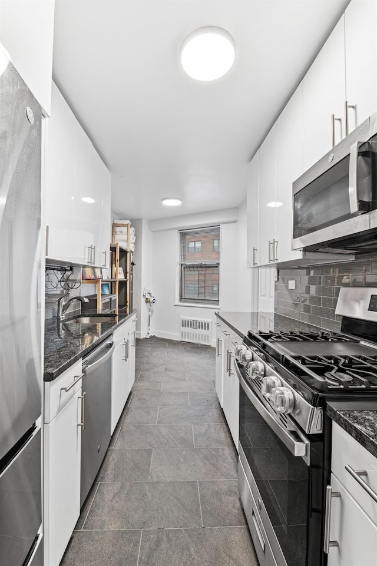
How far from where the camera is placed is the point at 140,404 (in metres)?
2.86

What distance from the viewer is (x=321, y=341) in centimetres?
140

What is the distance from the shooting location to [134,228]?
18.3 ft

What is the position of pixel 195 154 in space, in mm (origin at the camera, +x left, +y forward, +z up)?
(-76, 2904, 1327)

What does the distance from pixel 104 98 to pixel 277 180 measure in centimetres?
137

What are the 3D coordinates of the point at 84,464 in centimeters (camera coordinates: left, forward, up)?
(55, 148, -95)

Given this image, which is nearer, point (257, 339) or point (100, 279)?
point (257, 339)

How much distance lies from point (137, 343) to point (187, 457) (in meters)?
3.78

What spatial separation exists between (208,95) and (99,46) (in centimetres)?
75

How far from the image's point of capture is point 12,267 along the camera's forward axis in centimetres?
79

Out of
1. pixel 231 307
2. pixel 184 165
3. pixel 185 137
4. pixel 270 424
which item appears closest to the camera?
pixel 270 424

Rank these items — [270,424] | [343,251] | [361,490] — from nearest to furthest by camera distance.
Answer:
[361,490]
[270,424]
[343,251]

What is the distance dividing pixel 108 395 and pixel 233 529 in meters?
1.04

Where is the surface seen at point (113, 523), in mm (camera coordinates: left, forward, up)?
(381, 1434, -1223)

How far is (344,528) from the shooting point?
2.15 feet

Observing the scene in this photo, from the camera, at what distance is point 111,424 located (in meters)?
2.10

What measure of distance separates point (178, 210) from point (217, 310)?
202 centimetres

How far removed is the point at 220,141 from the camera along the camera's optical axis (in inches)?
103

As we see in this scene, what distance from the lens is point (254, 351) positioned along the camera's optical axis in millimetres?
1370

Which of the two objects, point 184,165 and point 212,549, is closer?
point 212,549

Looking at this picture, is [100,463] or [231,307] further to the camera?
[231,307]

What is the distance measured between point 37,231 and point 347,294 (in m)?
1.56

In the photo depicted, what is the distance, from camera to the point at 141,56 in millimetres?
1625
